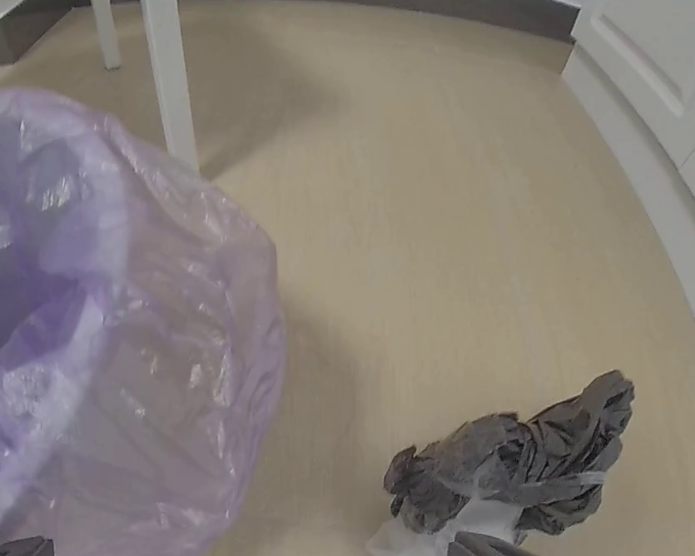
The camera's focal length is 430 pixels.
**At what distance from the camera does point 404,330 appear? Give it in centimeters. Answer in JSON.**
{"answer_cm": 39.8}

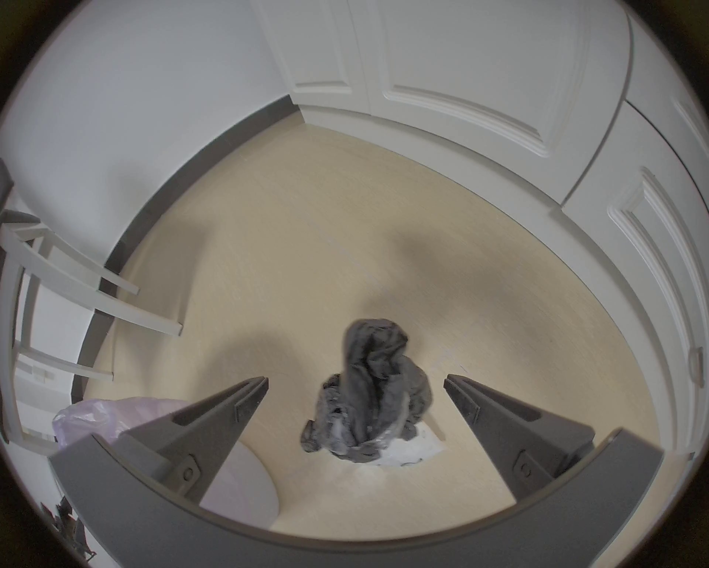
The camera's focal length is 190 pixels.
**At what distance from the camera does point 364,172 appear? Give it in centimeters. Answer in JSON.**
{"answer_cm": 38.0}

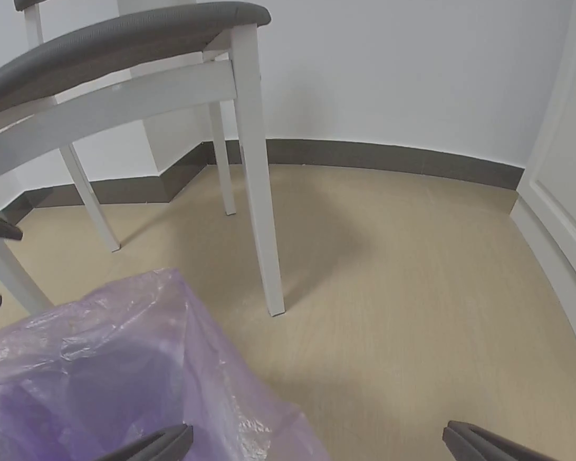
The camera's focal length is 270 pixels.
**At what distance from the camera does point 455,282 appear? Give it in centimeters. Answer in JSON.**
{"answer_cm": 49.8}

